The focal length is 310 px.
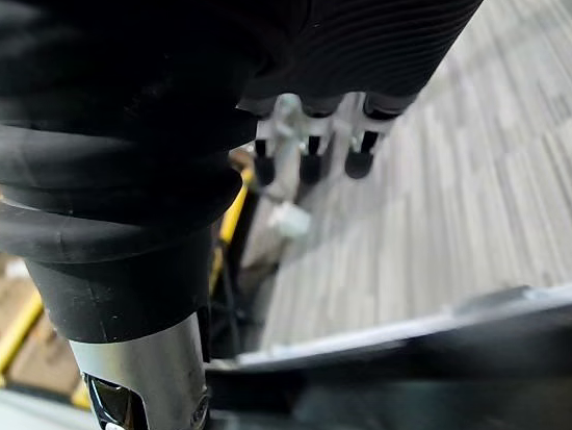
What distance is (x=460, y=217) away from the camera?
78.0 centimetres

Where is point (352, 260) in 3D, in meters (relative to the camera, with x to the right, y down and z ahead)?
(0.214, 0.148, 1.037)

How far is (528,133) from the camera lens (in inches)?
28.13

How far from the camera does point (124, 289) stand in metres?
0.065

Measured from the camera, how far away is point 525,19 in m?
0.849

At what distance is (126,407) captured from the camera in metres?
0.075

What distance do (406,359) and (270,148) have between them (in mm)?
120

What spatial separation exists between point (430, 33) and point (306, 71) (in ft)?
0.102

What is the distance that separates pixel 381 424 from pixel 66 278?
15.7cm

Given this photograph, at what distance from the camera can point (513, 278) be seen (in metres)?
0.614

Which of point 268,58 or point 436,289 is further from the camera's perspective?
point 436,289

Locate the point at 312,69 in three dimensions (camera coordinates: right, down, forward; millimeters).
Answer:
(7, -40, 88)

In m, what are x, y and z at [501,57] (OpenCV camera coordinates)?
(0.568, -0.414, 0.868)

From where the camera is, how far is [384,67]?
88 mm

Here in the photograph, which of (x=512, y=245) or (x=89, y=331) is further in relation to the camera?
(x=512, y=245)

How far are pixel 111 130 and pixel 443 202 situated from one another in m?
0.896

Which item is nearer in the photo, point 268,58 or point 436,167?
point 268,58

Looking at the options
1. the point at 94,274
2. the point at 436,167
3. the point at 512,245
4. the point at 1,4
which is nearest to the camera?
the point at 1,4

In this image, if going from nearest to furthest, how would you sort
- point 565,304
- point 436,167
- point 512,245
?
1. point 565,304
2. point 512,245
3. point 436,167

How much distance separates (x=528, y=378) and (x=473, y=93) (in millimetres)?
967

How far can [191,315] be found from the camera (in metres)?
0.079

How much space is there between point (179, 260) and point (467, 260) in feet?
2.541

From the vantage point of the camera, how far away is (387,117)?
12.4 centimetres
